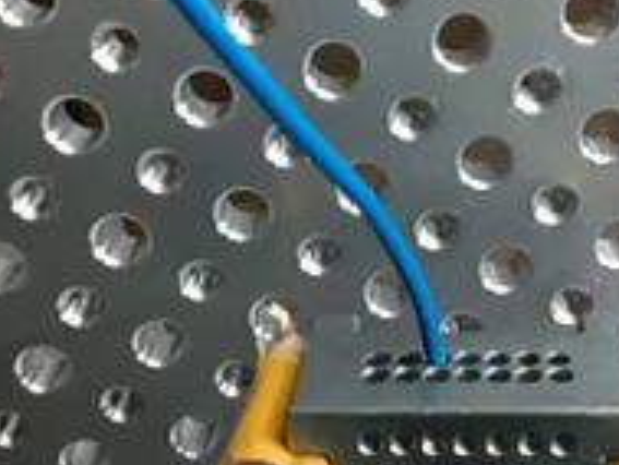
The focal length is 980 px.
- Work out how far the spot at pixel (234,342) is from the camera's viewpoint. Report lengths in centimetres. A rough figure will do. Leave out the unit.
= 17
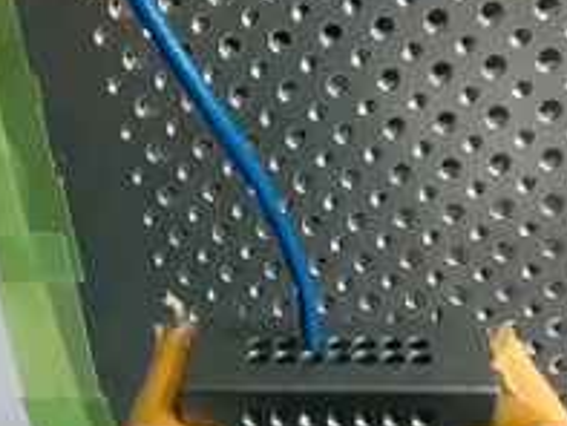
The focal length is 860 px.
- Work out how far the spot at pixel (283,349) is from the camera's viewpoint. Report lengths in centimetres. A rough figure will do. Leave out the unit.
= 12
